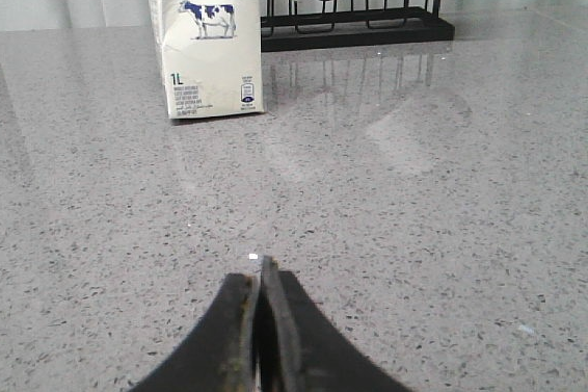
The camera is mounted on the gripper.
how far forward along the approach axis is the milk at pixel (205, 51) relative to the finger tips ~0.283 m
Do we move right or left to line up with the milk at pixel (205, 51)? left
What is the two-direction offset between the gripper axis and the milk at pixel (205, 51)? 0.032 m to the left, 0.036 m up
